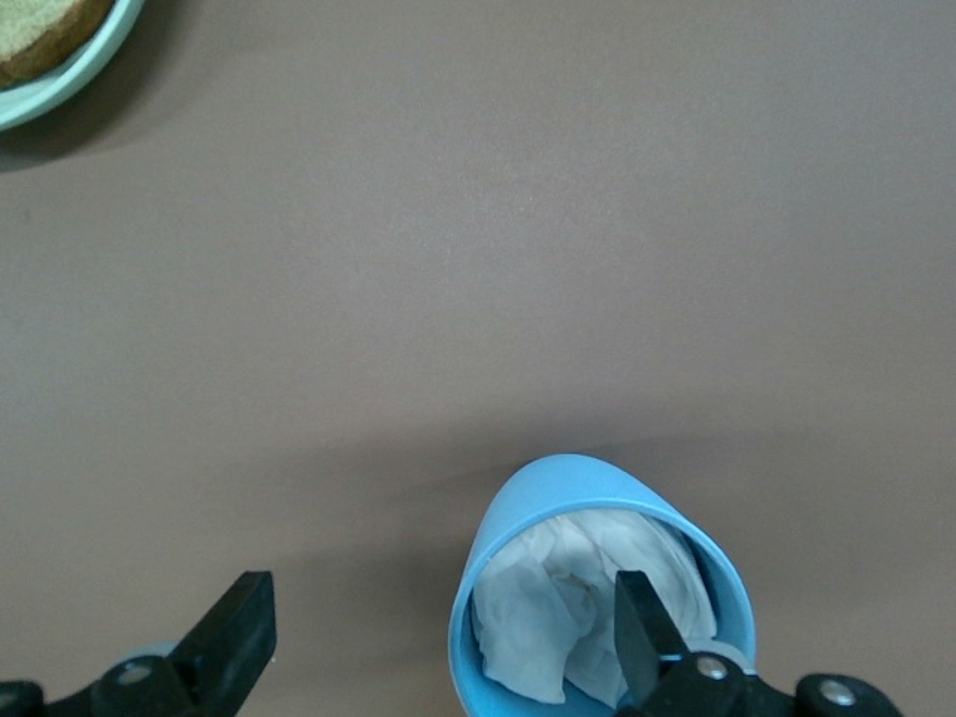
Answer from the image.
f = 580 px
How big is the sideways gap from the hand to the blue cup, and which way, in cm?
right by 3.3
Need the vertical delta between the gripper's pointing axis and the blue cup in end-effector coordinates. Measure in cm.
up by 2.2
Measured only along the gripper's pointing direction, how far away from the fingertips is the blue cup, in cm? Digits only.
2.0
